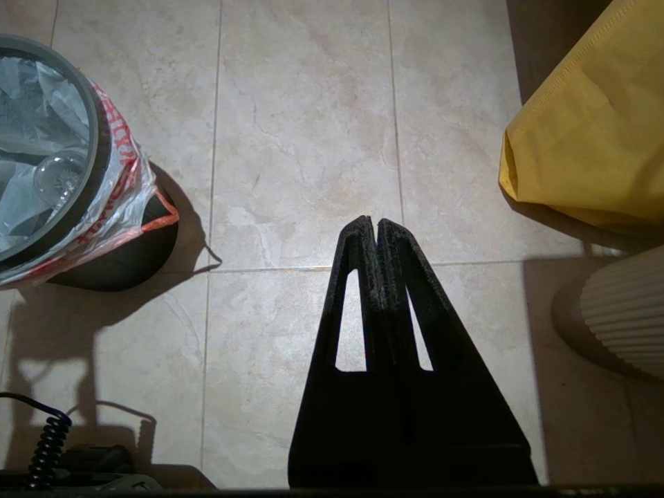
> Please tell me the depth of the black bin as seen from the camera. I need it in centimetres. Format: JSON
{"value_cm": 61.1}
